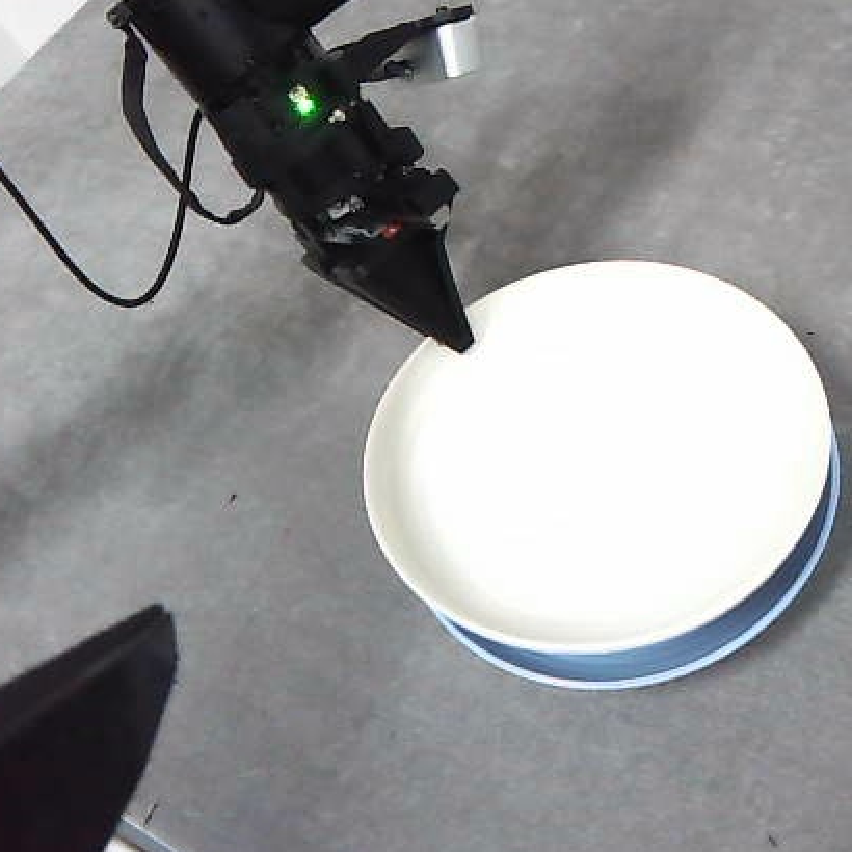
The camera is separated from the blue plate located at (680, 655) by 0.371 metres.
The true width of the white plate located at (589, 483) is 0.200 metres.
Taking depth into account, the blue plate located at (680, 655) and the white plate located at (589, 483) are 0.088 metres apart.
